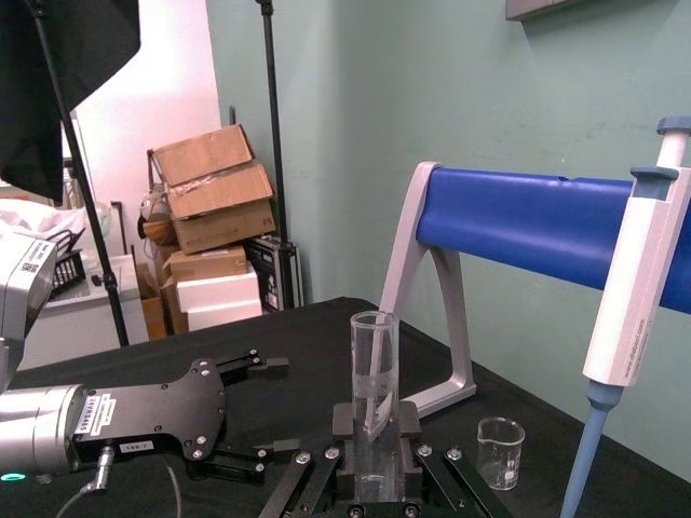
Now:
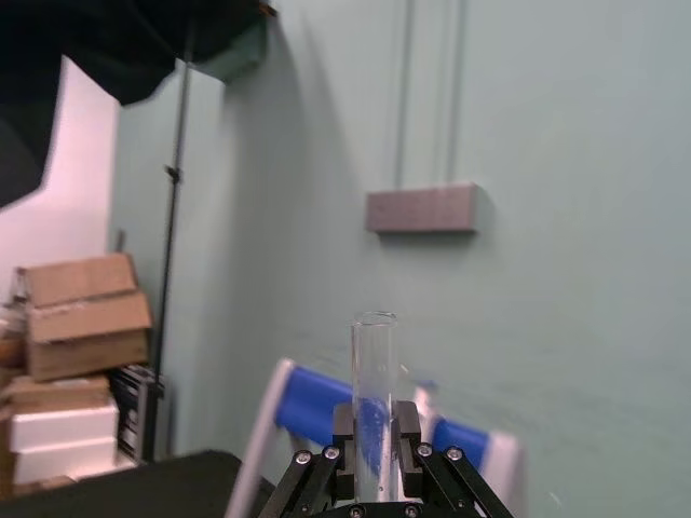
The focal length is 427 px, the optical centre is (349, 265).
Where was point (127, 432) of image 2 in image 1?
[270, 295]
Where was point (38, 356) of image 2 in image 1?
[183, 231]
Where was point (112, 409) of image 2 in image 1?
[253, 275]
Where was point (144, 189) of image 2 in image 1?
[243, 55]
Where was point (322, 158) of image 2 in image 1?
out of view
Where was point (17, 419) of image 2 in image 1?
[178, 285]
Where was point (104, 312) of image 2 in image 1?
[229, 185]
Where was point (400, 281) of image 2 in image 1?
[557, 81]
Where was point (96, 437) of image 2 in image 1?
[244, 299]
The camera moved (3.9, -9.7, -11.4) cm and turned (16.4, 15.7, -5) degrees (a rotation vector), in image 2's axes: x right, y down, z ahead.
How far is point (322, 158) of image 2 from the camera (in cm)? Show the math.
In image 1: out of view, so can't triangulate
Depth by eye ≈ 113.4 cm
